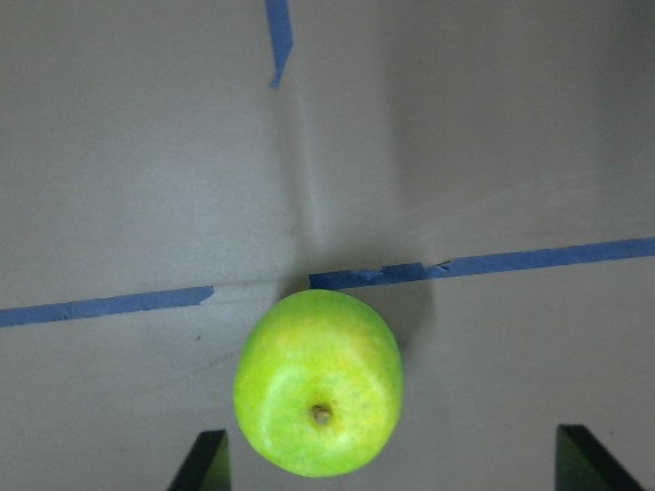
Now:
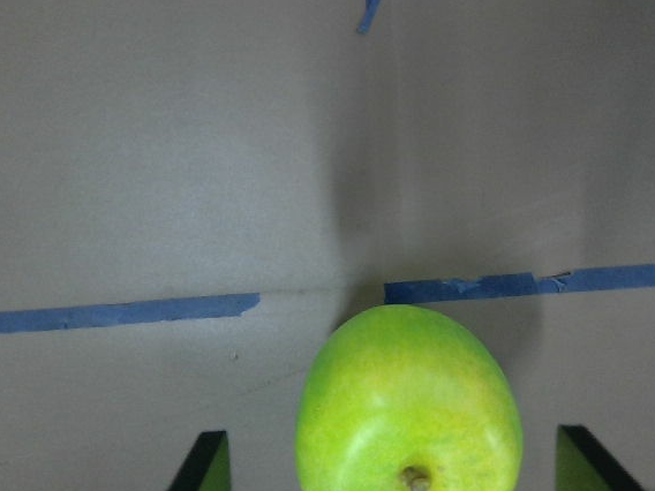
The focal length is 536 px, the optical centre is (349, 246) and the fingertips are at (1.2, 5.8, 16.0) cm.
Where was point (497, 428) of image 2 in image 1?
[372, 369]
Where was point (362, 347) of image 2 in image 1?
[279, 317]
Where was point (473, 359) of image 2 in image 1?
[361, 323]
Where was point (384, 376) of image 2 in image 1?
[290, 335]
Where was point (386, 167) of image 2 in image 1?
[302, 185]
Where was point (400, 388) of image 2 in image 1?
[301, 343]
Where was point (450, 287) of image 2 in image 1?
[360, 276]
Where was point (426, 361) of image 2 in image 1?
[320, 323]
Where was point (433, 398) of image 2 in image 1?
[323, 349]
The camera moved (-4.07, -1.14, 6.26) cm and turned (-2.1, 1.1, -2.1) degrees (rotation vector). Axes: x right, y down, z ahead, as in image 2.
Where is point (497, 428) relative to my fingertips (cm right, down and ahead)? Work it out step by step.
In image 1: (372, 369)
Lens distortion: small
With the camera's turn undone = (372, 369) rotated by (2.1, -1.1, 2.1) degrees = (357, 349)
Shift in x = 357 - 497 = -140 px
Pixels from centre = 357 - 349 = 8 px
Depth = (focal length * move right - pixels from centre * move ahead) / shift = (536 * (-4.07) - 8 * 6.26) / (-140) = (-2181.52 - 50.08) / (-140) = -2231.6 / (-140) = 15.9 cm
Right of the camera = (x - centre x) * depth / focal length = (497 - 349) * 15.9 / 536 = 4.4 cm
Down from the camera = (y - centre y) * depth / focal length = (428 - 246) * 15.9 / 536 = 5.4 cm
From the fingertips = (right, down, depth) - fingertips = (4.4, 5.4, 15.9) - (1.2, 5.8, 16.0) = (3.2, -0.4, -0.1) cm
Would the fingertips close on that exact spot? maybe
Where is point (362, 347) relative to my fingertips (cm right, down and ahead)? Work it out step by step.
In image 1: (279, 317)
Lens distortion: small
With the camera's turn undone = (279, 317) rotated by (2.1, -1.1, 2.1) degrees = (267, 294)
Shift in x = 267 - 362 = -95 px
Pixels from centre = 267 - 349 = -82 px
Depth = (focal length * move right - pixels from centre * move ahead) / shift = (536 * (-4.07) - (-82) * 6.26) / (-95) = (-2181.52 - (-513.32)) / (-95) = -1668.2 / (-95) = 17.6 cm
Right of the camera = (x - centre x) * depth / focal length = (362 - 349) * 17.6 / 536 = 0.4 cm
Down from the camera = (y - centre y) * depth / focal length = (347 - 246) * 17.6 / 536 = 3.3 cm
From the fingertips = (right, down, depth) - fingertips = (0.4, 3.3, 17.6) - (1.2, 5.8, 16.0) = (-0.8, -2.5, 1.6) cm
Would the fingertips close on that exact spot? no
